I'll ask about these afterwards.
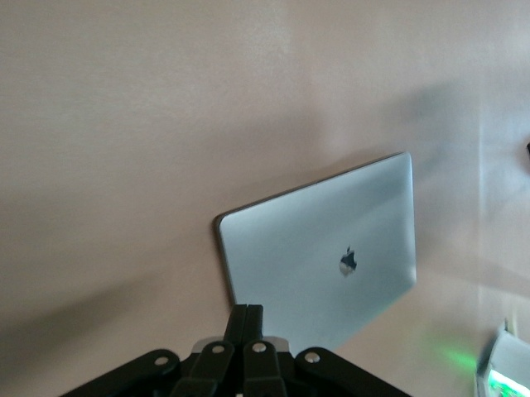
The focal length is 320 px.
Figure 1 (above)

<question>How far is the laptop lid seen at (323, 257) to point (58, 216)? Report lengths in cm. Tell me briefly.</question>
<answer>Estimated: 26.3 cm.</answer>
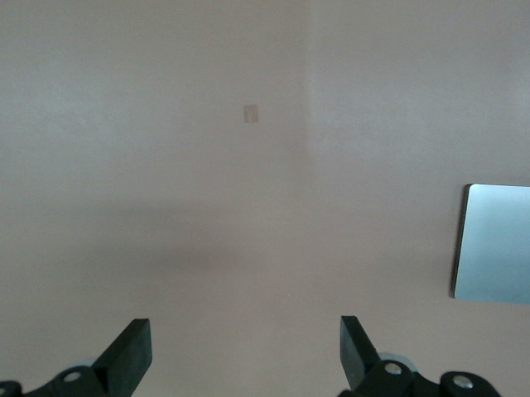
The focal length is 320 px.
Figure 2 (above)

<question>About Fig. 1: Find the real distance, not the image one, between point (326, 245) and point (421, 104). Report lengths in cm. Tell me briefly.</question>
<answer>26.3 cm or so.</answer>
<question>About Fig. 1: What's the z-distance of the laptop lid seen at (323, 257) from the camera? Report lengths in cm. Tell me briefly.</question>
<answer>Maybe 37.0 cm.</answer>
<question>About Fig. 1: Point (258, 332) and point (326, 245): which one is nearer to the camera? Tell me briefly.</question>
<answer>Should be point (258, 332).</answer>
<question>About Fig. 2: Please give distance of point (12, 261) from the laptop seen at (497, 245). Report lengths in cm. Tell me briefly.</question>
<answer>Close to 87.9 cm.</answer>
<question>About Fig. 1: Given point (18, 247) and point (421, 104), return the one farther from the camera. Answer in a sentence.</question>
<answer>It would be point (421, 104).</answer>
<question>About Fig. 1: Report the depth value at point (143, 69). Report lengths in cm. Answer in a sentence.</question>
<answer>I'd estimate 23.7 cm.</answer>
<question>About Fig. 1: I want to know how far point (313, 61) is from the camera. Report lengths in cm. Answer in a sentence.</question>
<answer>It's 33.5 cm away.</answer>
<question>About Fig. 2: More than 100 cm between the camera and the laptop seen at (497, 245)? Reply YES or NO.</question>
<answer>NO</answer>
